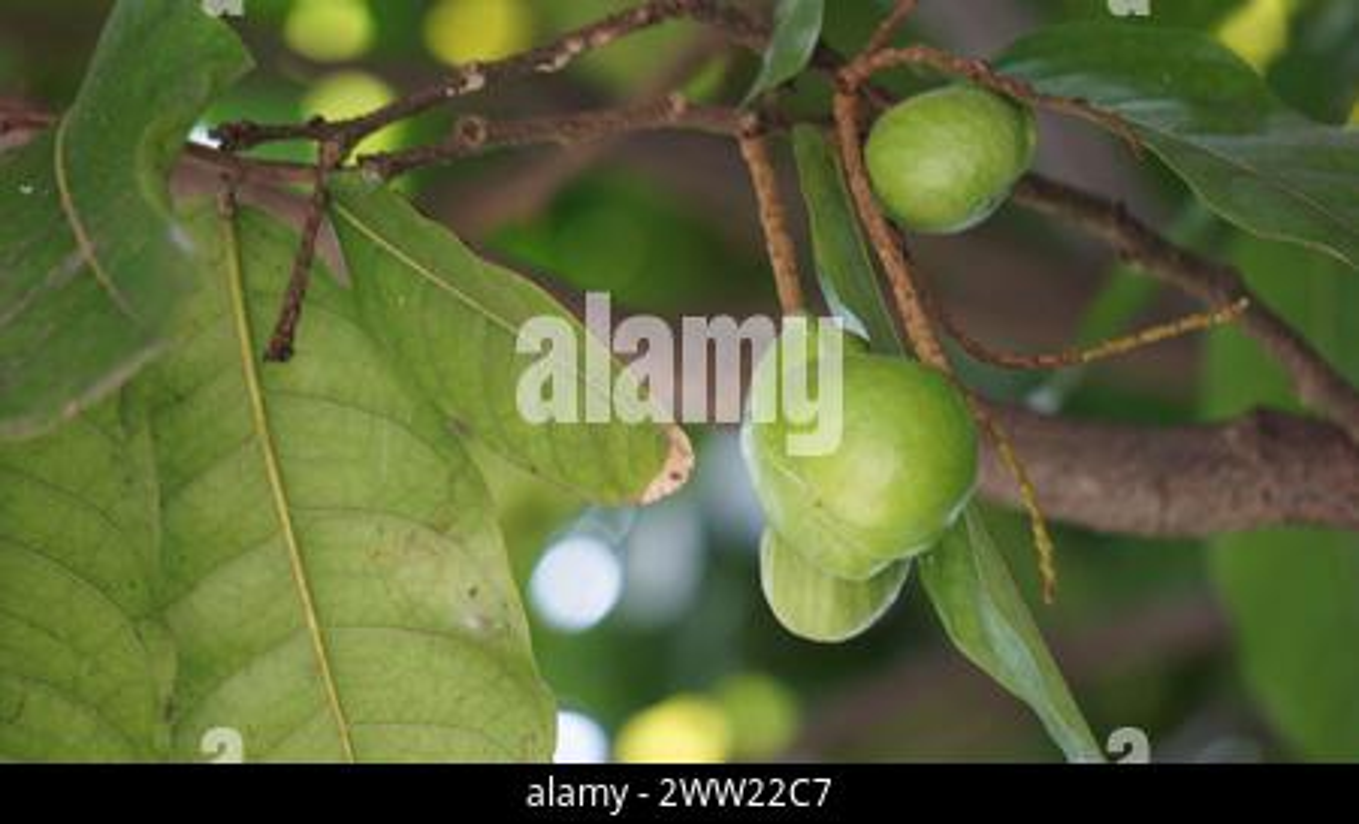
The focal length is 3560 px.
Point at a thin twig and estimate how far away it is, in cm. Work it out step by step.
Pixel: (919, 306)
Opposite edges: (841, 76), (1052, 596)
Span in the image = √((1052 − 841)² + (596 − 76)²) = 561 px
True span ≈ 10.1 cm
Distance = focal length × true span ÷ span in the image = 3560 × 10.1 ÷ 561 = 64.1 cm
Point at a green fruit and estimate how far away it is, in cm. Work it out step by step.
Pixel: (868, 463)
Opposite edges: (753, 481), (976, 445)
Span in the image = √((976 − 753)² + (481 − 445)²) = 226 px
True span ≈ 3.9 cm
Distance = focal length × true span ÷ span in the image = 3560 × 3.9 ÷ 226 = 61.4 cm
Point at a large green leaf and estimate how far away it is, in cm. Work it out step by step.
Pixel: (967, 547)
Opposite edges: (798, 137), (1076, 759)
Span in the image = √((1076 − 798)² + (759 − 137)²) = 681 px
True span ≈ 12.0 cm
Distance = focal length × true span ÷ span in the image = 3560 × 12.0 ÷ 681 = 62.7 cm
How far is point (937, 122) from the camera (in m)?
0.657
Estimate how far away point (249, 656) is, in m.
0.668
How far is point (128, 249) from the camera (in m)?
0.552
